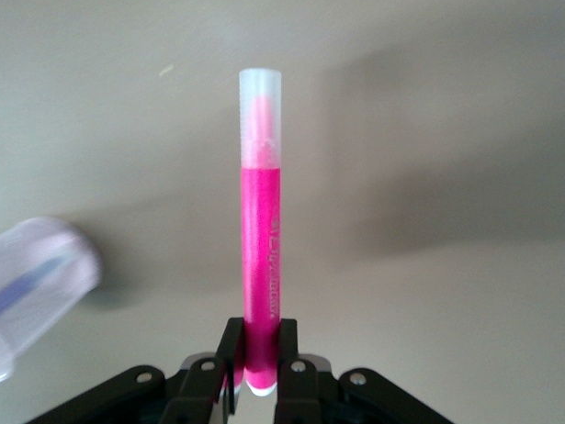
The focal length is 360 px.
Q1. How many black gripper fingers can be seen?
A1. There are two black gripper fingers.

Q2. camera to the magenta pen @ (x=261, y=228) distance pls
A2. 135mm.

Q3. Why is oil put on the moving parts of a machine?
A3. Oil reduces friction, so the parts move smoothly and wear out more slowly.

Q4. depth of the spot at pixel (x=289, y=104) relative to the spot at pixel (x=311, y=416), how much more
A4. 126mm.

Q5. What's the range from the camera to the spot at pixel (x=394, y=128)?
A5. 207mm.

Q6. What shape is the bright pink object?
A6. It is a long, thin cylinder with a rounded end.

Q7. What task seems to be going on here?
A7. The gripper seems to be picking up or holding a pink marker or pen.

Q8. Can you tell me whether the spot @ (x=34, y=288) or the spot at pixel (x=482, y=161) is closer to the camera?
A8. The spot at pixel (x=482, y=161).

